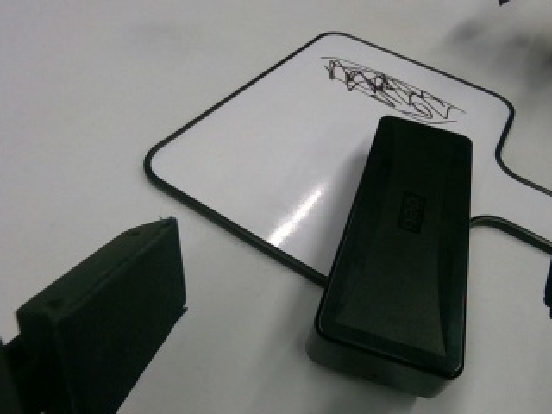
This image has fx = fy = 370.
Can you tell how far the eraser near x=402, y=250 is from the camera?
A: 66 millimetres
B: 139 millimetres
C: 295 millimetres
B: 139 millimetres
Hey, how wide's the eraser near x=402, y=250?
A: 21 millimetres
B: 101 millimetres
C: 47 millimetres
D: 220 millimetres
C: 47 millimetres
